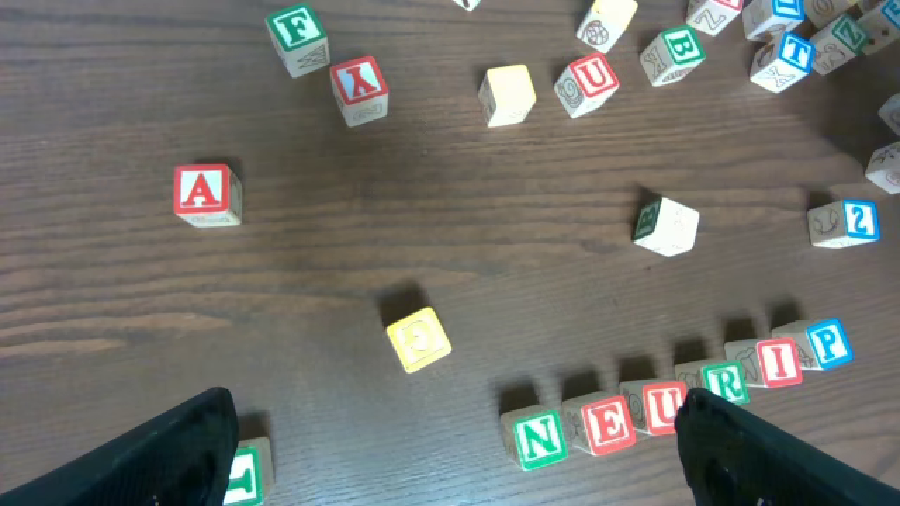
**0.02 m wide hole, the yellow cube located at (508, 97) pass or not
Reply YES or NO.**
NO

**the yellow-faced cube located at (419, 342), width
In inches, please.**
1.2 in

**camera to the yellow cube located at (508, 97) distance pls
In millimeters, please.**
311 mm

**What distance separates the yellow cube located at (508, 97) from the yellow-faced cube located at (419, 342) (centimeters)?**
17.4 cm

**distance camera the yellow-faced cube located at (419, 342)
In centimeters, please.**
27.0 cm

